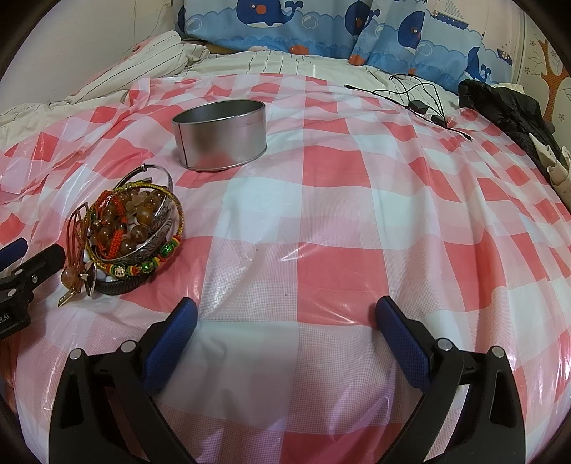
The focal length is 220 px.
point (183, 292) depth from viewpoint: 111 mm
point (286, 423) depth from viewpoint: 69 mm
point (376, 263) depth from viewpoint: 128 mm
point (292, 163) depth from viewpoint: 186 mm
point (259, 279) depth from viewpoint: 117 mm
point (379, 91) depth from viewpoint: 507 mm
